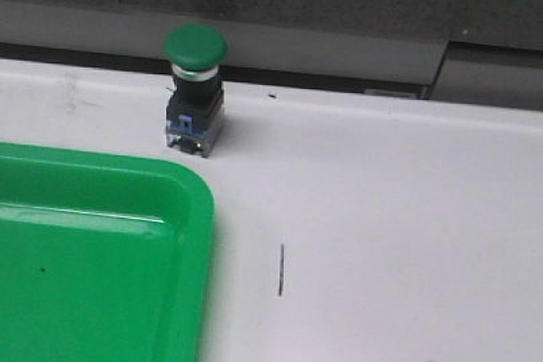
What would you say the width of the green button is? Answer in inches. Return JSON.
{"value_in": 1.4}
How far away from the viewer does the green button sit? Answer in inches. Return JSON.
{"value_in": 15.6}
